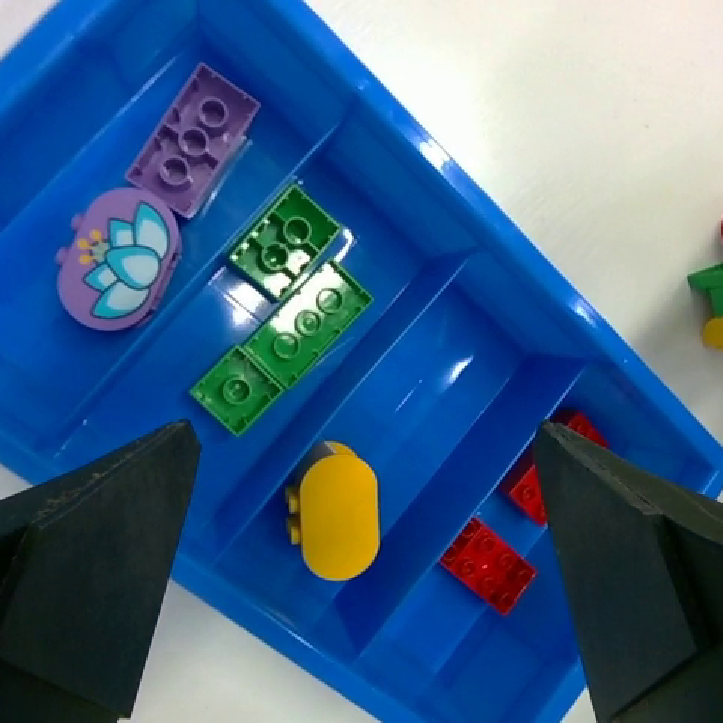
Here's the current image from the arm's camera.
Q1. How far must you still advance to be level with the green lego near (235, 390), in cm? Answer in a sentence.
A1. In the pointing direction, the distance still to close between the jaws and the green lego near (235, 390) is 9.3 cm.

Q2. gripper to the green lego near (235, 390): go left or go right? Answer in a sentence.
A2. For alignment with the green lego near (235, 390), the direction of travel is left.

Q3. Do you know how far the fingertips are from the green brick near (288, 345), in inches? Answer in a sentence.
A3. The distance separating the green brick near (288, 345) from the fingertips is 6.1 in.

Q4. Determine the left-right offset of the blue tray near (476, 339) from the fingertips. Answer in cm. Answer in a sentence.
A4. Taken left-right from the claw, the blue tray near (476, 339) is located 5.8 cm to the right.

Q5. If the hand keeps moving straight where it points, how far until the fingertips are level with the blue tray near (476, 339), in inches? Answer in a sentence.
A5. Ignoring sideways offset, the blue tray near (476, 339) is ahead of the fingertips along the tool axis by 5.7 in.

